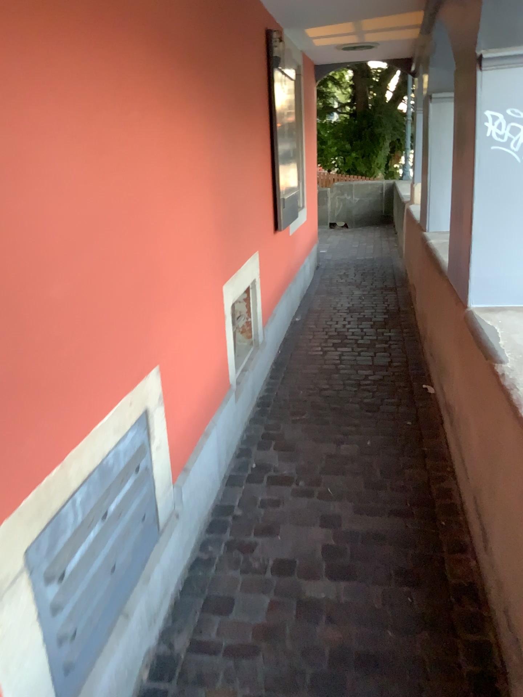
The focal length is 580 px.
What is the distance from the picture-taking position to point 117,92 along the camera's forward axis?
1.52m

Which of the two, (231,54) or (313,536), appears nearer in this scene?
(313,536)

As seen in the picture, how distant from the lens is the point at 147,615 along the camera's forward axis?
1.63 metres

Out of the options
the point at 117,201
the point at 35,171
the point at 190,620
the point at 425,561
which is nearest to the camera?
the point at 35,171

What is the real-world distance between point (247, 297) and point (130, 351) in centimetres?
172

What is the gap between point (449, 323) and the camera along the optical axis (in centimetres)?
275

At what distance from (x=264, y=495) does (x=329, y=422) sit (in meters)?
0.74

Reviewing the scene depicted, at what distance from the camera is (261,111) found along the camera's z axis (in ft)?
12.0

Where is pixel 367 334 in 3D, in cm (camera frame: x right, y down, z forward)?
(80, -4, 436)

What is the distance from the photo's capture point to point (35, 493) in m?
1.14

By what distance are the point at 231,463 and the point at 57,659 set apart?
1525mm

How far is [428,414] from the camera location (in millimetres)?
3053

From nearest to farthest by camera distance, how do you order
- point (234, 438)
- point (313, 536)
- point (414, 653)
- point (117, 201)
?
1. point (117, 201)
2. point (414, 653)
3. point (313, 536)
4. point (234, 438)

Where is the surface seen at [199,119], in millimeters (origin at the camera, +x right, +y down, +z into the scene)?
(-245, -881, 2326)

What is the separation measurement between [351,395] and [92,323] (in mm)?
2216

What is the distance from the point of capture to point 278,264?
4.40 m

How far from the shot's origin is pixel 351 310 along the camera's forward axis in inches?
197

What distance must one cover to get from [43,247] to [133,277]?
480mm

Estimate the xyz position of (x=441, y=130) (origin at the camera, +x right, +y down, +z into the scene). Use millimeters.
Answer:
(1255, -1459, 4051)

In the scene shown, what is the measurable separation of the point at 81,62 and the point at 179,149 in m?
0.75

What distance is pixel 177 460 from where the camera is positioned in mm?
2004

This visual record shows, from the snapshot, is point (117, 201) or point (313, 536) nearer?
point (117, 201)

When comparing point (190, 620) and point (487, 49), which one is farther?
point (487, 49)
